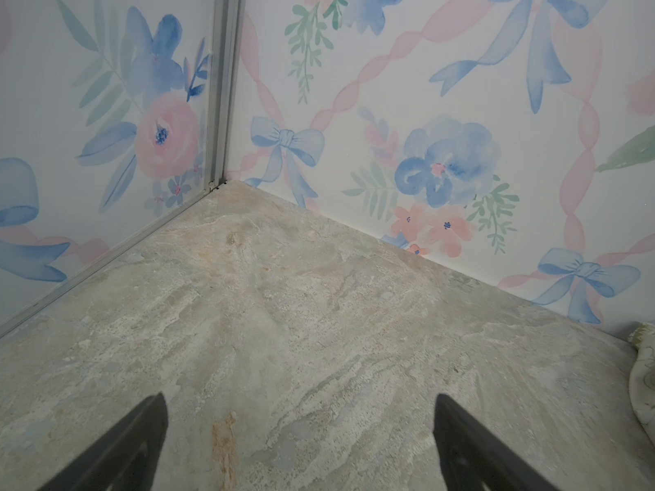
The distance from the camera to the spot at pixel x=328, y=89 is 46.2 cm.
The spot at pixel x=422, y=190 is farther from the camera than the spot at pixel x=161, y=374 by 29.2 cm.
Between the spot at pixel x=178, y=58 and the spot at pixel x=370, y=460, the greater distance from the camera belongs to the spot at pixel x=178, y=58.
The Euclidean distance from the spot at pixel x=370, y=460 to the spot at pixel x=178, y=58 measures 49.6 cm.
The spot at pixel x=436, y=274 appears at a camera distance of 49.6 cm.
